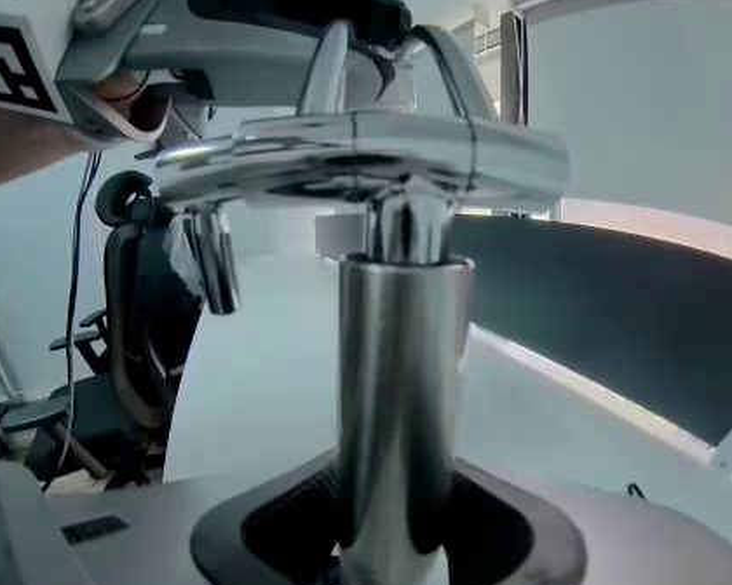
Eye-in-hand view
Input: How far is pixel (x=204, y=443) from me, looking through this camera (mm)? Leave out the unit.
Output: 257
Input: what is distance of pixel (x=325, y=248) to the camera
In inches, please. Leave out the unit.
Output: 60
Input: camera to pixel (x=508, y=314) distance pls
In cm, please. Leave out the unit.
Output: 48
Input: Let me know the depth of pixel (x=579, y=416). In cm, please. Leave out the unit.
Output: 28
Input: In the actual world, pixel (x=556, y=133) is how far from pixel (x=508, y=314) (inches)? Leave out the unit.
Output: 21
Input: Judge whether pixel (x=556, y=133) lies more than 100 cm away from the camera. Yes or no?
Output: no
